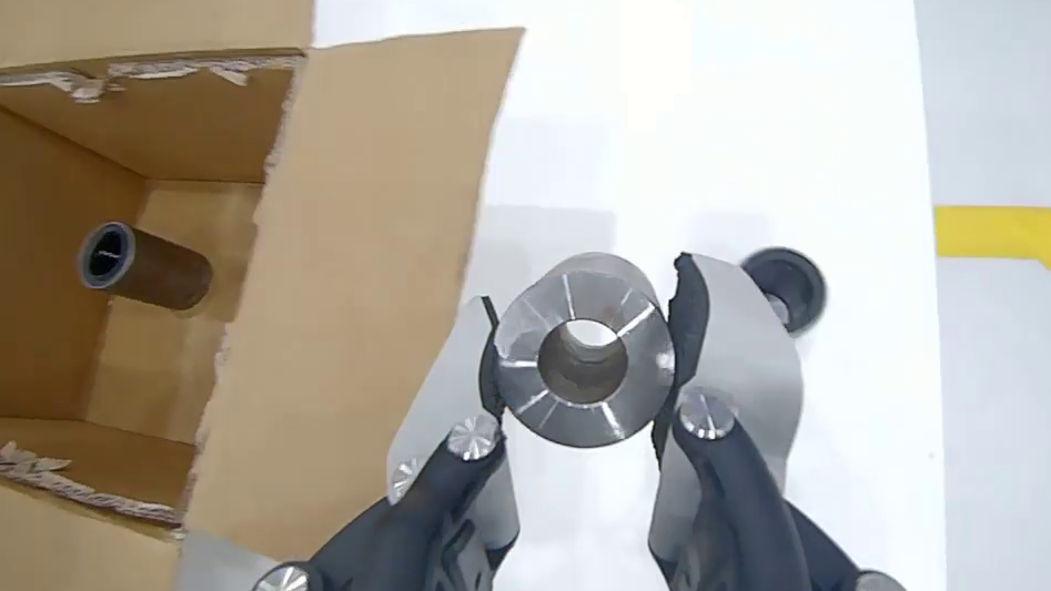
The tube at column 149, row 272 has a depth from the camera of 37 cm.
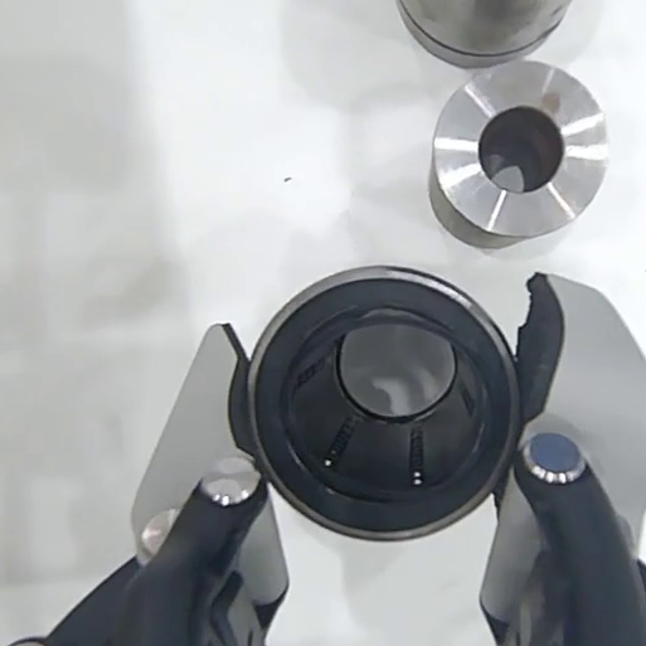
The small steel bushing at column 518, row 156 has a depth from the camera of 13 cm.
